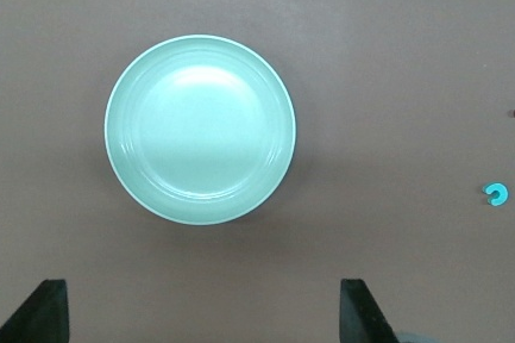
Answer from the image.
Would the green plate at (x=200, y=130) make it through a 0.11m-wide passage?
no
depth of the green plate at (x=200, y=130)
49.8cm
